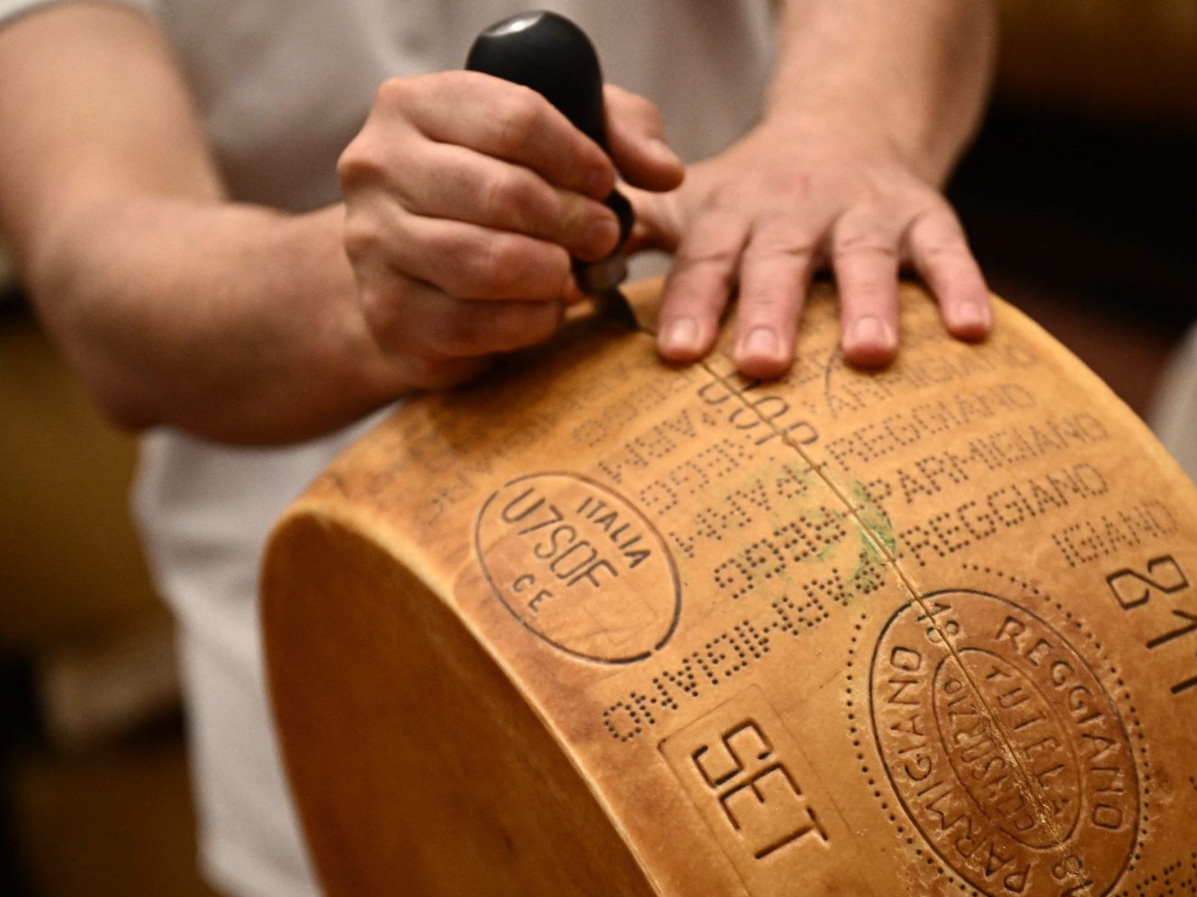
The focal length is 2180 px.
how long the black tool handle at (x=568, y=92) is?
~0.093 meters

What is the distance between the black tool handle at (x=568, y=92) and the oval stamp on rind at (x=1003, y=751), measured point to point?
~0.258 meters

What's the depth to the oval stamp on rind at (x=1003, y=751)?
~0.684 meters

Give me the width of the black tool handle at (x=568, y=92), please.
~0.042 meters

